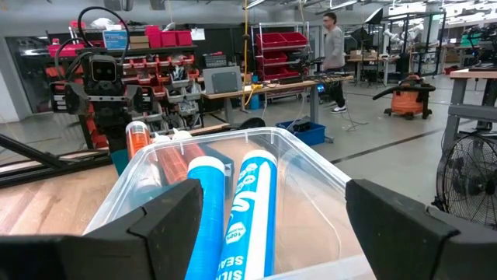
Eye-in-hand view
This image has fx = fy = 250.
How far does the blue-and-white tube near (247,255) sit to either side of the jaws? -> Left by 0.012 m
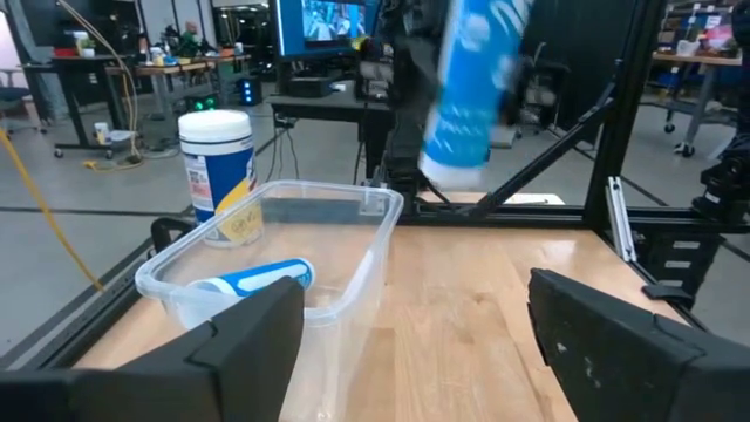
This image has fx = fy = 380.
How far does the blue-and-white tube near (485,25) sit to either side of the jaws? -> Right by 0.057 m
